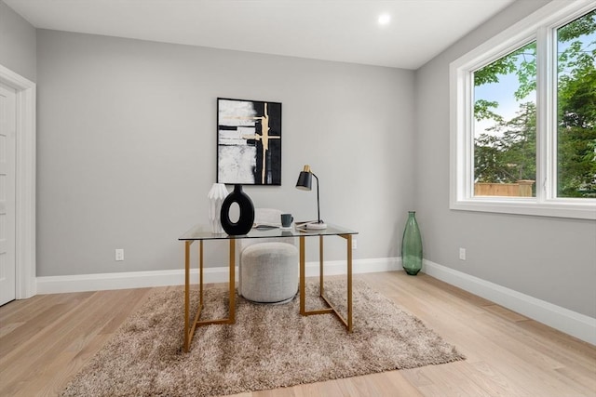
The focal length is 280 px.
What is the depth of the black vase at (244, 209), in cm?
186.9
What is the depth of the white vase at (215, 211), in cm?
192.9
